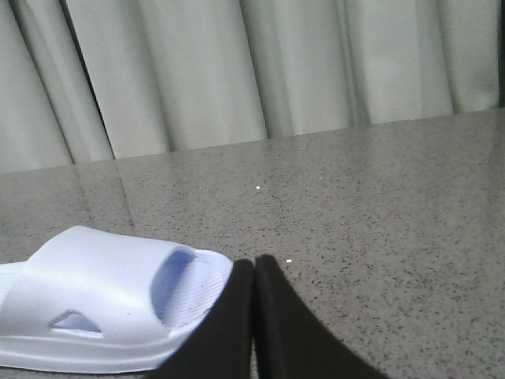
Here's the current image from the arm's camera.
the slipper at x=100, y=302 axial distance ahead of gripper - 0.084 m.
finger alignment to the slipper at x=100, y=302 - Left: 0.087 m / down: 0.070 m.
